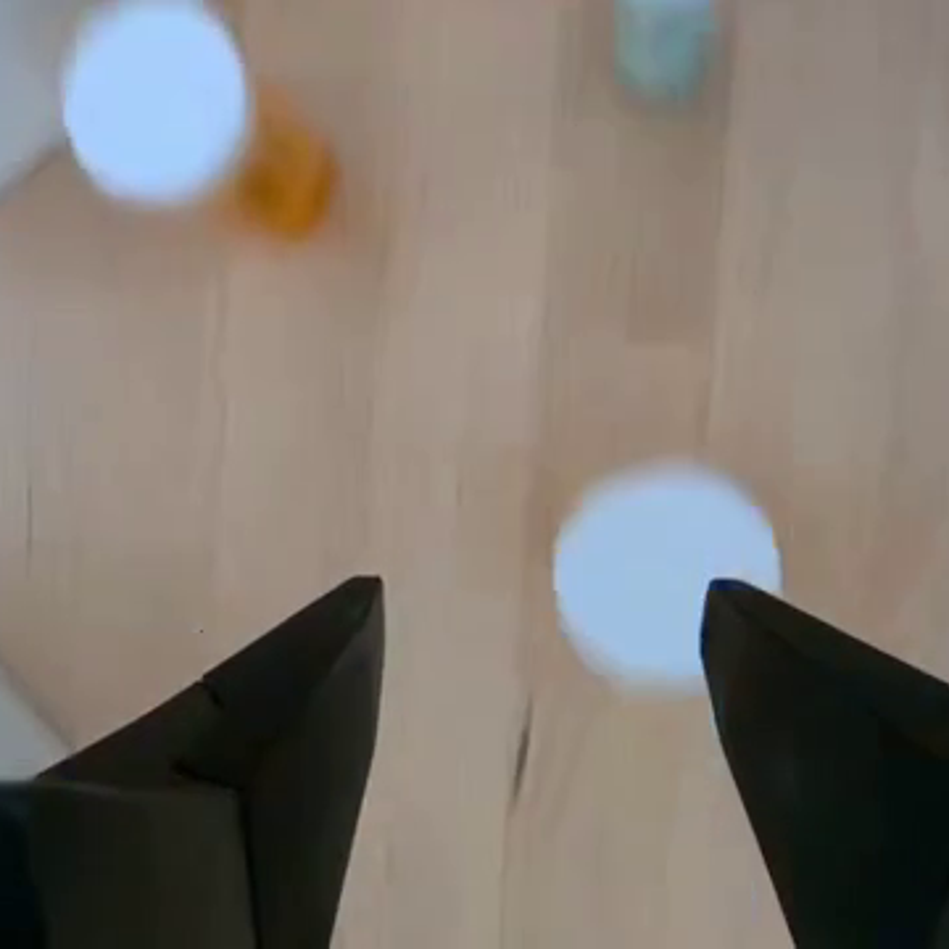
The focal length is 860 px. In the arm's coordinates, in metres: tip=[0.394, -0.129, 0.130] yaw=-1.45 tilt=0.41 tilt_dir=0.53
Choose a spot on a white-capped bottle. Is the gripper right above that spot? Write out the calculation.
White-capped bottle: at (662, 570)
Spot straight below the gripper: (571, 584)
Gap right in the picture ≈ 0.018 m
Gap up in the picture ≈ 0.003 m
Picture right, in the arm's axes = (cos(yaw), sin(yaw)) = (cos(-1.45), sin(-1.45)) = (0.121, -0.993)
Picture up, in the arm's axes = (-sin(yaw), cos(yaw)) = (0.993, 0.121)
Move = gap right · picture right + gap up · picture up = 0.018 · (0.121, -0.993) + 0.003 · (0.993, 0.121) = (0.005, -0.018) m
Target = tip + move = (0.394, -0.129) + (0.005, -0.018) = (0.399, -0.147) m
Length of the move = √(0.005² + (-0.018)²) = 0.019 m
Lined up (within 0.02 m)? 0.019 < 0.02, so yes
